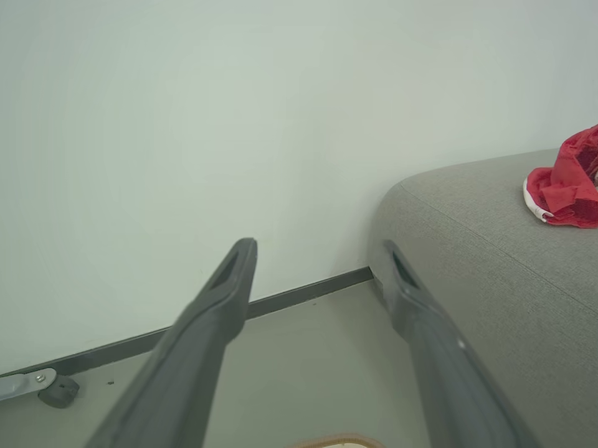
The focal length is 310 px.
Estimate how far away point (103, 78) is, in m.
0.401
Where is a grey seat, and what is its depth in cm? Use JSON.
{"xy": [537, 279], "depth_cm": 39.0}
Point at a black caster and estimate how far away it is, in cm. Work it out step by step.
Pixel: (58, 391)
Edge pixels: (48, 405), (73, 379)
Apparent size = sqrt((73 - 48)**2 + (405 - 379)**2) = 36 px
Real size ~ 6.4 cm
Distance from the camera = focal length * real size / apparent size = 310 * 6.4 / 36 = 55.1 cm
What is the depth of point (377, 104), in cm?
59.4
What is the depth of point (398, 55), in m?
0.558
